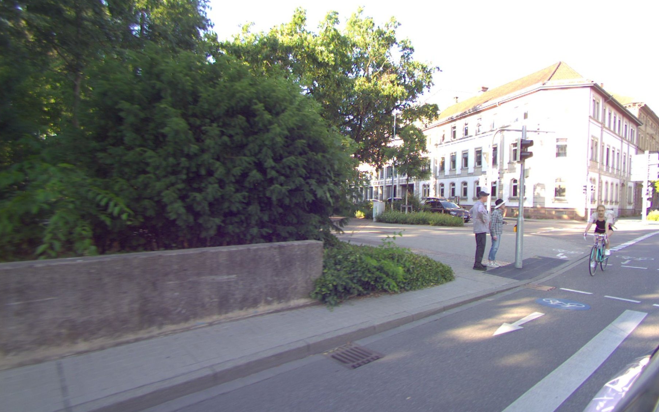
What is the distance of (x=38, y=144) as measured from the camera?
5347 mm

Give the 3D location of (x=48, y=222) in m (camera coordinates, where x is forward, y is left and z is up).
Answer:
(4.33, 3.38, -0.20)

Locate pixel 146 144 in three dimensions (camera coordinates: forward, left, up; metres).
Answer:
(4.84, 2.47, 0.80)

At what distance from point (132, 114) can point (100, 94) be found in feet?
1.79

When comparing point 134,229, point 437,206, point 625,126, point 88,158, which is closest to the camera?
point 88,158

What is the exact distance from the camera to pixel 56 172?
397 cm

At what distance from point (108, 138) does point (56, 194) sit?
146 centimetres

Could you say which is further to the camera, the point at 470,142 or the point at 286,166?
the point at 470,142

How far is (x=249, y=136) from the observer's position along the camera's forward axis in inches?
203

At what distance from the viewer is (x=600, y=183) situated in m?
35.6

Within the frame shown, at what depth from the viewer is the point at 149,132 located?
4.80 meters

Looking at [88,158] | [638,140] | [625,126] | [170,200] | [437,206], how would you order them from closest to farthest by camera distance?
1. [170,200]
2. [88,158]
3. [437,206]
4. [625,126]
5. [638,140]

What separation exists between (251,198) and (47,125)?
9.91ft

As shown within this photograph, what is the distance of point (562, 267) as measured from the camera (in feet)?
29.6

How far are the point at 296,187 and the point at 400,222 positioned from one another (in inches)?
662

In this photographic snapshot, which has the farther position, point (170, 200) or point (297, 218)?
point (297, 218)

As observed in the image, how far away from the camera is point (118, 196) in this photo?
171 inches

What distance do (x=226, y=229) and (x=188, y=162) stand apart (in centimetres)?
105

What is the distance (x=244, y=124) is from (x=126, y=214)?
196 cm

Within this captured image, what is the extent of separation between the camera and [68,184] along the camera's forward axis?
163 inches

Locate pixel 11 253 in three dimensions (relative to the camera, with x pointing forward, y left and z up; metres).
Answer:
(4.23, 3.75, -0.54)

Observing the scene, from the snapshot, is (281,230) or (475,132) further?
(475,132)

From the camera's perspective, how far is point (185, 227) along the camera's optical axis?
4.89 m
